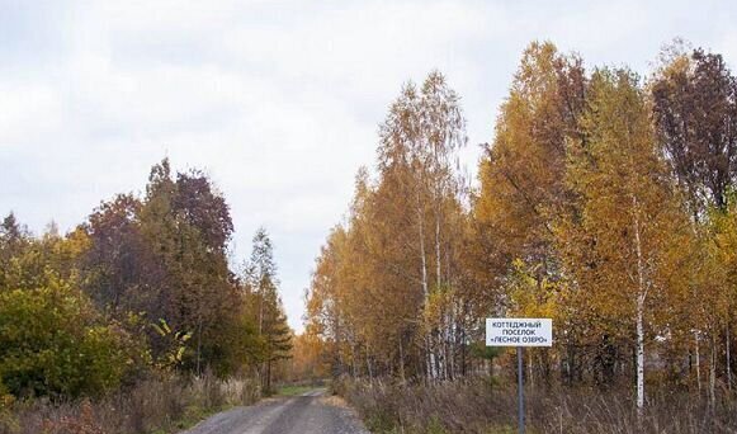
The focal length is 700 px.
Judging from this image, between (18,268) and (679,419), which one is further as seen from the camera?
(18,268)

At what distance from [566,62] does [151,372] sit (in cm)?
1840

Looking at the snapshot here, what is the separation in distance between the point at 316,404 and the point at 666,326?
23795 mm

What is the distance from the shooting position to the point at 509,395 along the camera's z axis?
17678mm

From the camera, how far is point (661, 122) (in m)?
23.3

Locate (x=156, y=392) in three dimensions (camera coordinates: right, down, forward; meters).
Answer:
(-6.83, 5.67, 22.34)

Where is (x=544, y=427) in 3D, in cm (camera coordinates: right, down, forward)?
(358, 427, 1436)

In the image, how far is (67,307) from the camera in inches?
795

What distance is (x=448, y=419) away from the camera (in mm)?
16193

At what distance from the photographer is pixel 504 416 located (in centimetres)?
1635

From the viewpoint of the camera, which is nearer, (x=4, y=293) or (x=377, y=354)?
(x=4, y=293)

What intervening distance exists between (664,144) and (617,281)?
8839 millimetres

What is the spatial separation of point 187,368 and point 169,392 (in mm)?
16270

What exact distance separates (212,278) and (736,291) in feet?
87.3

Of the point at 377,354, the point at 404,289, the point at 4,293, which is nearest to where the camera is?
the point at 4,293

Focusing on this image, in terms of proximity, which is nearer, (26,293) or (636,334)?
(636,334)

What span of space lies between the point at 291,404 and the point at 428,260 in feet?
46.5

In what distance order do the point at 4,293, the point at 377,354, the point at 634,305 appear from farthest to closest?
1. the point at 377,354
2. the point at 4,293
3. the point at 634,305

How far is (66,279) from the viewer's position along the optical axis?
2383cm

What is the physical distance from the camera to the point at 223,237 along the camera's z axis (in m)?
42.9

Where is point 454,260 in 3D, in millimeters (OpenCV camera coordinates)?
(3023, 1545, 24821)

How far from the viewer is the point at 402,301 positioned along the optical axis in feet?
94.9

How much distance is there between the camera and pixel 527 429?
582 inches
